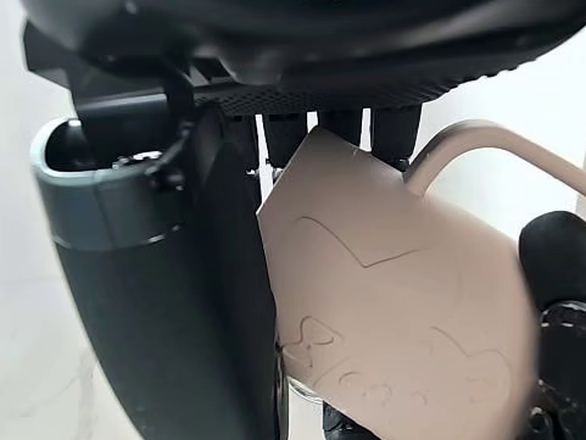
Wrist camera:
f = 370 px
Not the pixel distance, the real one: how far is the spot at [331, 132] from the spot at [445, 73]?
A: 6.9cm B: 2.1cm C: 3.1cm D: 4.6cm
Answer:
D: 4.6cm
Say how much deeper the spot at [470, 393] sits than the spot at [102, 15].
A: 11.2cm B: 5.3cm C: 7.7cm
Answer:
B: 5.3cm
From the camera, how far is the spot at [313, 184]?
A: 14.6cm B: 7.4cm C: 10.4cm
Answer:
C: 10.4cm
